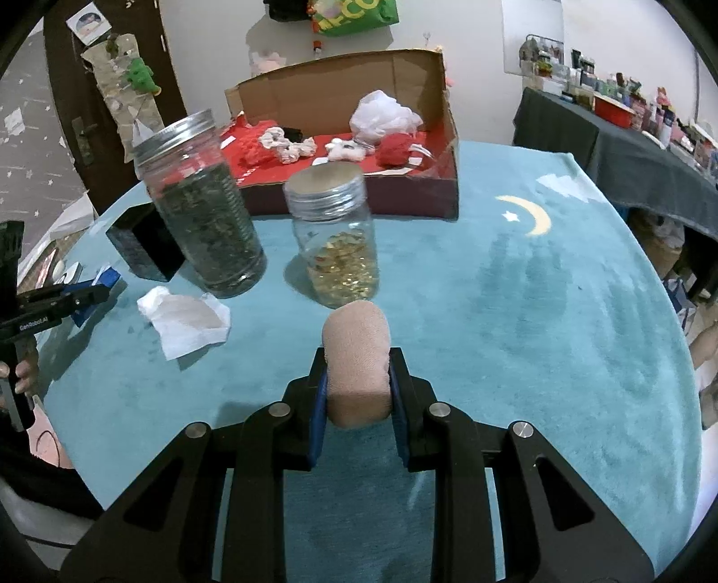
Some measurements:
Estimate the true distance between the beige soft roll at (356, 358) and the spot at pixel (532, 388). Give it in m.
0.093 metres.
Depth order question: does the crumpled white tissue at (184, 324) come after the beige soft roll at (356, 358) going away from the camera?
Yep.
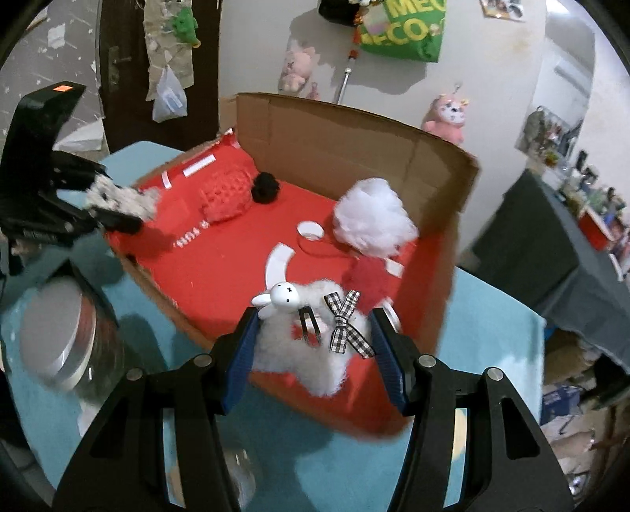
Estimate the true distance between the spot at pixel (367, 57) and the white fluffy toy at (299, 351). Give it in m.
1.183 metres.
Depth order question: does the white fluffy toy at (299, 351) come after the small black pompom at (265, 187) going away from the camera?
Nope.
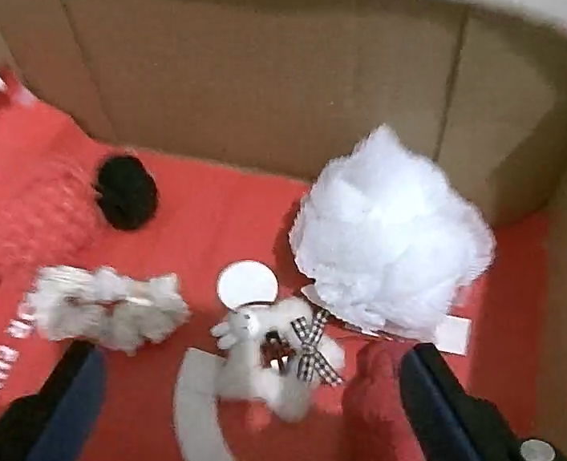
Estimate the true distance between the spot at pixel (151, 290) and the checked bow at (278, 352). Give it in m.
0.070 metres.
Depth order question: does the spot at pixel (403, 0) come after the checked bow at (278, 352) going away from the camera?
Nope.
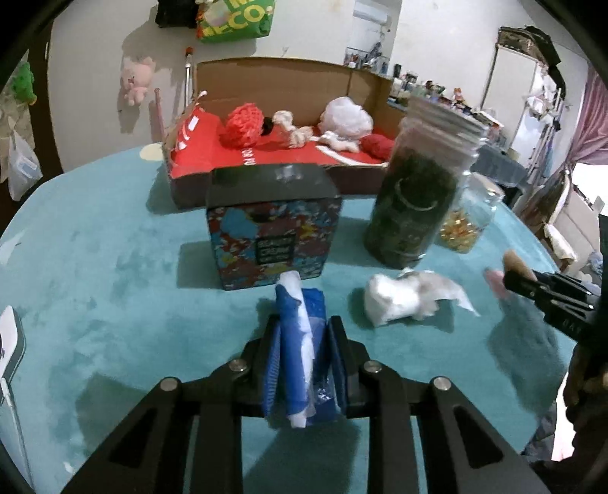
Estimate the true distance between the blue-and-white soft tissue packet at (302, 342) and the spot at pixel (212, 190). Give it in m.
0.084 metres.
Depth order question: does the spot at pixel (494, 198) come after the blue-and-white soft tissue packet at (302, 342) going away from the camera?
Yep.
